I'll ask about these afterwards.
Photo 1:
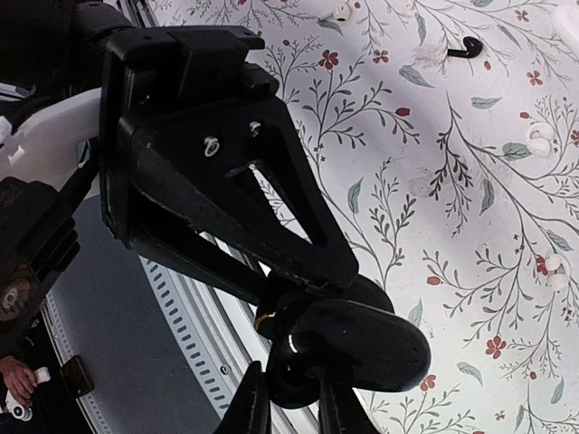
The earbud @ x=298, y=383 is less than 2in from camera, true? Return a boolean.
false
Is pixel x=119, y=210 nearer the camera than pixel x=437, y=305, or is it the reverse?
pixel x=119, y=210
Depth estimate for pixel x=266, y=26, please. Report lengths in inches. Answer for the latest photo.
~10.9in
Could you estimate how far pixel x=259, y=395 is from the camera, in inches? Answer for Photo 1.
~2.8in
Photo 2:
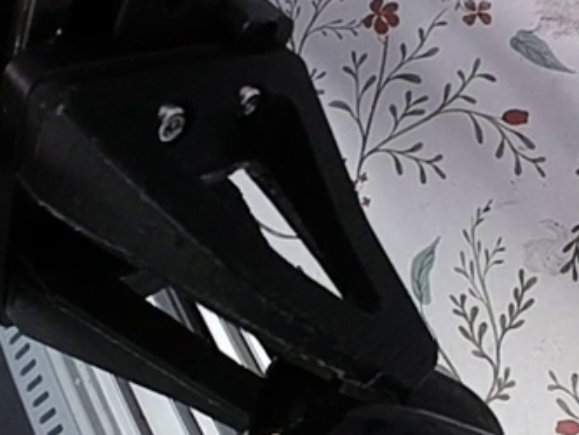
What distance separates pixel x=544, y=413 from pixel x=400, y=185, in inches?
~4.6in
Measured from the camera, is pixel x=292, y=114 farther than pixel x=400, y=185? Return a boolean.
false
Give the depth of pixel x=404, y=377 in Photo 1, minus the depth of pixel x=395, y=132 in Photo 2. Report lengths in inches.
-7.3in
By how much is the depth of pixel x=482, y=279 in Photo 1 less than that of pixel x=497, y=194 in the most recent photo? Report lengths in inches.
1.7in
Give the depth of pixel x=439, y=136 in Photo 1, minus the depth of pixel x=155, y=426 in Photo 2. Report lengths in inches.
-3.3in
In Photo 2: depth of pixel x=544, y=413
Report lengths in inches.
~8.6in
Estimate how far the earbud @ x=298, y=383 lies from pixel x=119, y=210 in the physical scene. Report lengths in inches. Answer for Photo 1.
~3.5in
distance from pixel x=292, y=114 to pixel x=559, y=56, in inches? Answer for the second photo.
~6.7in
